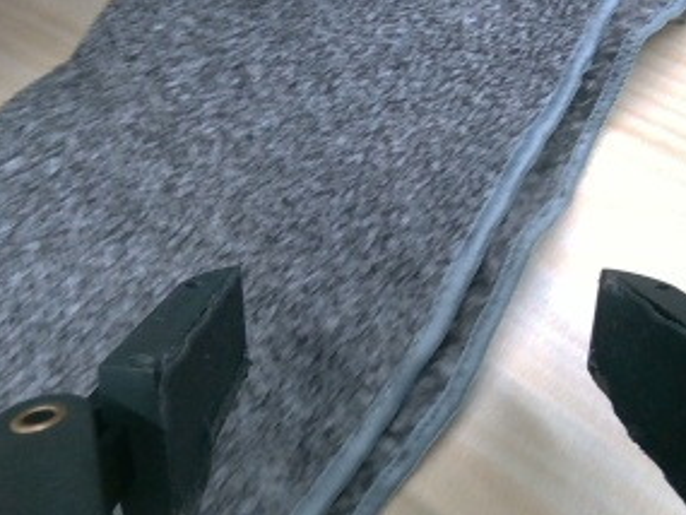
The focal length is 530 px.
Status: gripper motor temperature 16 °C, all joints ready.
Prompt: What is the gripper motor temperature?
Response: 16 °C.

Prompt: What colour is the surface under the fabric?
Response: Light tan.

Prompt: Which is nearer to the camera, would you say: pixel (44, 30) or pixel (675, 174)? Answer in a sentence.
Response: Pixel (675, 174) is the nearer one.

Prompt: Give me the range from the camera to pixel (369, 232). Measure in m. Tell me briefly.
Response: About 0.134 metres.

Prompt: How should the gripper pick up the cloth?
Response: Pinch it gently by an edge.

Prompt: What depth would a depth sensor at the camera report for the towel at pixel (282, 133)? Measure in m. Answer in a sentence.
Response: It's about 0.148 metres away.

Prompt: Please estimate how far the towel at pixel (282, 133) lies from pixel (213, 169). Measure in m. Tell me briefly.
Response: Straight line: 0.022 metres.

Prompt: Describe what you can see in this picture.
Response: A speckled grey cloth with blue-grey edging lies on a pale wooden surface, with two dark gripper fingers in the foreground.

